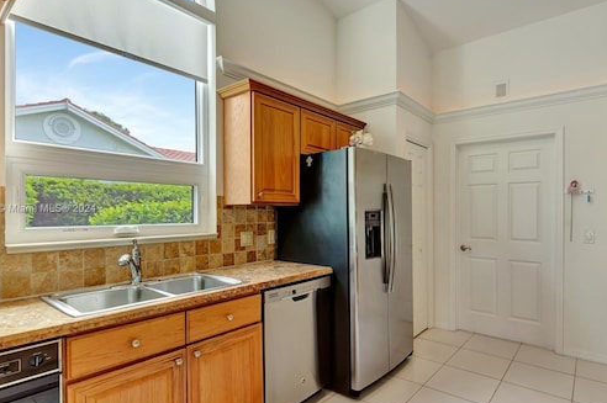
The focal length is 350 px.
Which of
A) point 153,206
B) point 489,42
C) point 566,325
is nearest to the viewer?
point 153,206

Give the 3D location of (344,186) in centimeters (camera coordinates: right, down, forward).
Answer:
(31, -11, 251)

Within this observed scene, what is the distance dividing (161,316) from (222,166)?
133 centimetres

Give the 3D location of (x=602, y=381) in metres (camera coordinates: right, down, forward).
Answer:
(2.42, 1.45, 2.56)

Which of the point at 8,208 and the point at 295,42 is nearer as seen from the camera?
the point at 8,208

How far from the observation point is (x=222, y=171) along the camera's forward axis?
2735 millimetres

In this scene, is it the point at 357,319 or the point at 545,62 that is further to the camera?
the point at 545,62

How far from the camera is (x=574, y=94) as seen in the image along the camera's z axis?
305 cm

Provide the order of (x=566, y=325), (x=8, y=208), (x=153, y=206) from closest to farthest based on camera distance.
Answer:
(x=8, y=208), (x=153, y=206), (x=566, y=325)

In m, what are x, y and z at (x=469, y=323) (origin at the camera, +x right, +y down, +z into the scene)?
(1.88, 1.38, 3.73)

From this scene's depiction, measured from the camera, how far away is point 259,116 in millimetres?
2536

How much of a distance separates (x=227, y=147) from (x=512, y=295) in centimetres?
319

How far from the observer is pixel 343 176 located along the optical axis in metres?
2.52

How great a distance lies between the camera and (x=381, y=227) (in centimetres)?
268

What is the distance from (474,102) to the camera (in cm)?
372

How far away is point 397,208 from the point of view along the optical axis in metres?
2.91

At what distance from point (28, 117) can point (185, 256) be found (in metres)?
1.16

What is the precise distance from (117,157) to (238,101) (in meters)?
0.89

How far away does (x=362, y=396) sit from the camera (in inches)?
99.0

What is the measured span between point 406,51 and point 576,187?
211 centimetres

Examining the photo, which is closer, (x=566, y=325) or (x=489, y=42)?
(x=566, y=325)

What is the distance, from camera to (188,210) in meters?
2.64

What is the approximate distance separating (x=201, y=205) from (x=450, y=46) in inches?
129
